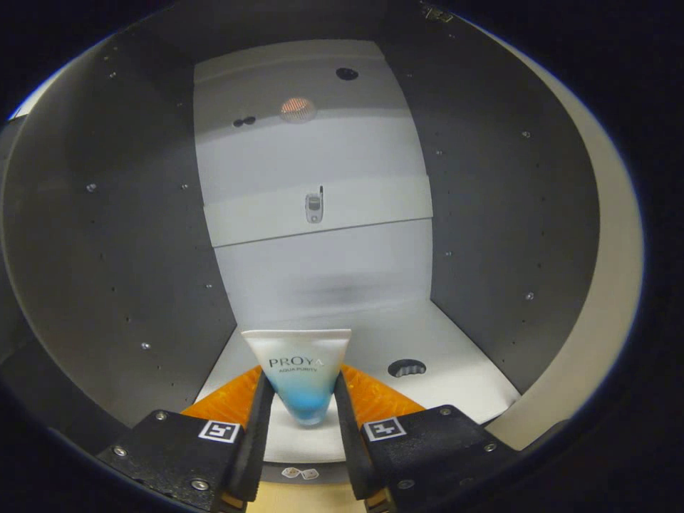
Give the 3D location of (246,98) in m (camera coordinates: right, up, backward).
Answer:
(-0.134, 0.289, -0.261)

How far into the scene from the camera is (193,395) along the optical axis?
0.556ft

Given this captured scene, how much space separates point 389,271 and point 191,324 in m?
0.295

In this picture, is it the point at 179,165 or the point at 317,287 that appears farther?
the point at 317,287

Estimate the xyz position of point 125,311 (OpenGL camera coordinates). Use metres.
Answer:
(-0.169, -0.049, -0.121)

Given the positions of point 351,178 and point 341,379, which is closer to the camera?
point 341,379

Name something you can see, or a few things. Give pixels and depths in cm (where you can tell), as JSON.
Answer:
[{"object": "mobile phone", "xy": [315, 208], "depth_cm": 32.4}, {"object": "shelf", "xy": [257, 217], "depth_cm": 31.5}, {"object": "open cabinet", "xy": [80, 271]}, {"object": "pale back panel", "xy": [315, 164], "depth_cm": 30.8}, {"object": "tube", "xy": [301, 370], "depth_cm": 10.8}, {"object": "reddish round glow", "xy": [298, 108], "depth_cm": 28.0}]

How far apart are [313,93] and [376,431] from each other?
1.388 feet

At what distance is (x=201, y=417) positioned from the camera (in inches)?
2.45

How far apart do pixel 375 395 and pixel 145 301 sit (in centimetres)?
20.2

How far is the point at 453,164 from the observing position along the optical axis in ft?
0.827

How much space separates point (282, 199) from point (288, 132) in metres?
0.118

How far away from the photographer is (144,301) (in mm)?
148

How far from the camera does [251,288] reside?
1.126ft

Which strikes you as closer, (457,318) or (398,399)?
(398,399)

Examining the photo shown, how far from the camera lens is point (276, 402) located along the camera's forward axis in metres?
0.193

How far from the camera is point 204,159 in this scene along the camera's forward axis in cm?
27.9

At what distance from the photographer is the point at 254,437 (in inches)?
2.27
